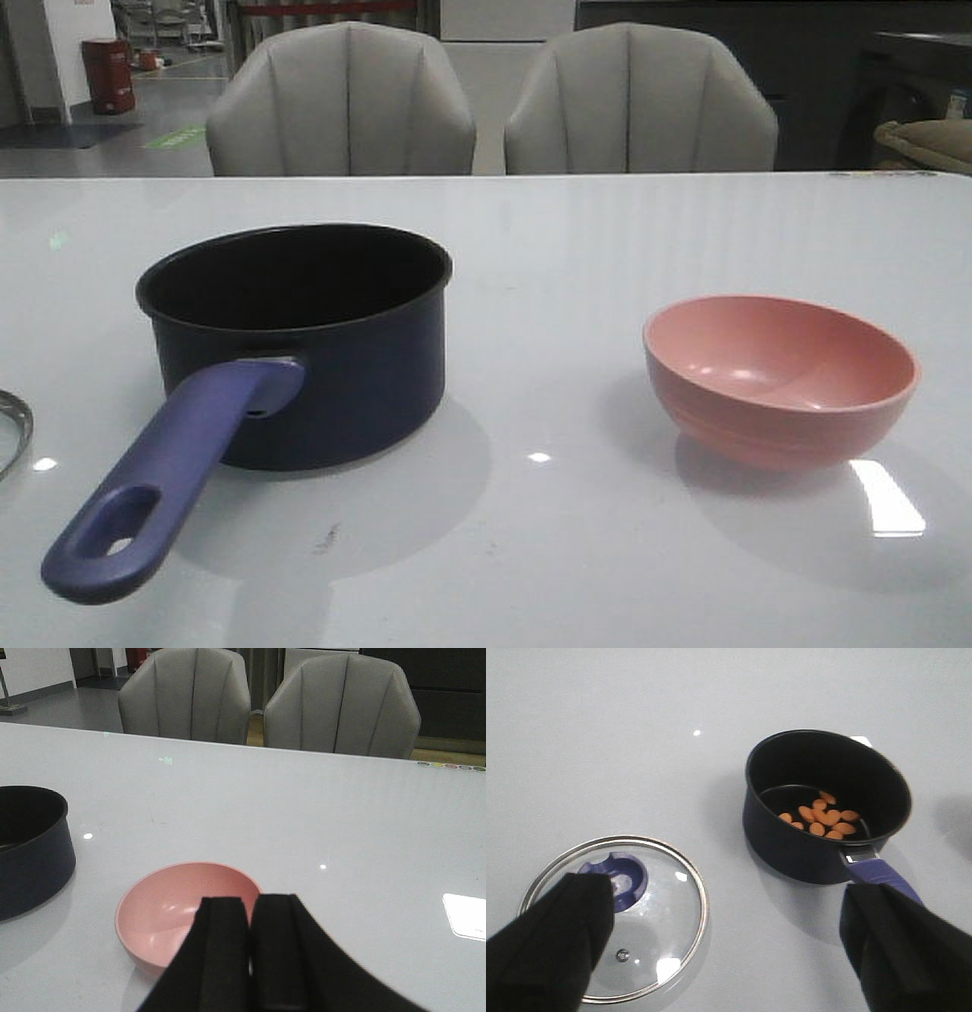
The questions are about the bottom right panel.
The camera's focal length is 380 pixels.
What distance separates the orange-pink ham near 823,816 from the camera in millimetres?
473 mm
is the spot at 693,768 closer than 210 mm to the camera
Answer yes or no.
no
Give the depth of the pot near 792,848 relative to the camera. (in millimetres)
374 mm
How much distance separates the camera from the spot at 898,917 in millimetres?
93 mm
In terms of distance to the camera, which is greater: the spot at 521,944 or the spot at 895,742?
the spot at 895,742
